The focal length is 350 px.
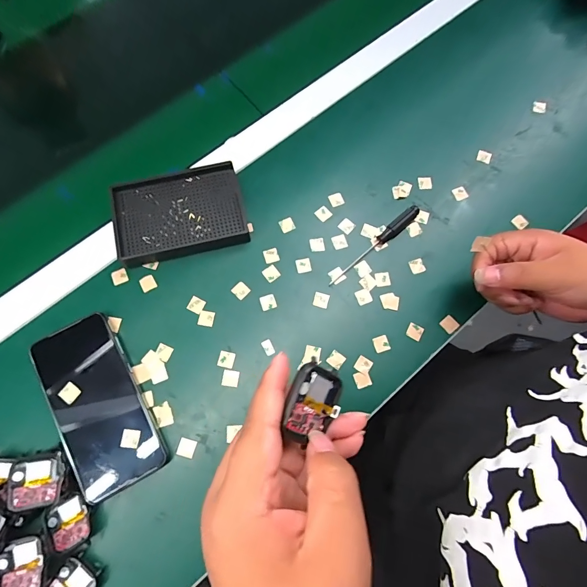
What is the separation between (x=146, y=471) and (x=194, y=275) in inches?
7.59

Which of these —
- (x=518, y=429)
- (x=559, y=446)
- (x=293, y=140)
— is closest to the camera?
(x=559, y=446)

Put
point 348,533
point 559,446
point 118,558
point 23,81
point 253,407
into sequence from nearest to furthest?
point 348,533 → point 253,407 → point 559,446 → point 118,558 → point 23,81

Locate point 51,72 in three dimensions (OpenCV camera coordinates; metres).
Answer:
(-0.599, -0.546, 0.871)

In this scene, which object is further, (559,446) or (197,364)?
(197,364)

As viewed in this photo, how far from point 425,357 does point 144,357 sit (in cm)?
28.7

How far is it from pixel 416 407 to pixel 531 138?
14.14 inches

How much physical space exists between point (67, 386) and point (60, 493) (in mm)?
91

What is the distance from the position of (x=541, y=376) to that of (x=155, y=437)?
0.339m

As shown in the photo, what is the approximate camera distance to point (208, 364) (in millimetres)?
358

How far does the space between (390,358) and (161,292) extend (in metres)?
0.250

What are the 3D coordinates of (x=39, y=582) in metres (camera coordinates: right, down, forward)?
(-0.203, 0.232, 0.282)

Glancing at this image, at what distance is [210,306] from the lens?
37.3 centimetres

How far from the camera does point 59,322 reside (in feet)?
1.183

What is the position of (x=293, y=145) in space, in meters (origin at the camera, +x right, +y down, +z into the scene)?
(0.000, -0.180, 0.429)

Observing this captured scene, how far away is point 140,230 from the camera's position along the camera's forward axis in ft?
1.237

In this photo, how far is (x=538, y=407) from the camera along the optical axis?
10.11 inches

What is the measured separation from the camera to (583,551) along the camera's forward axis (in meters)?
0.162

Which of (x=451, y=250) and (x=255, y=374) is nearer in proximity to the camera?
(x=255, y=374)

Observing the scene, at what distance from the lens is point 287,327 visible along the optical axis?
36.9cm

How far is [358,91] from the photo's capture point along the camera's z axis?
45.5cm

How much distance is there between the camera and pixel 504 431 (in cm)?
26.8

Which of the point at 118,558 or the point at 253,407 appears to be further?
the point at 118,558
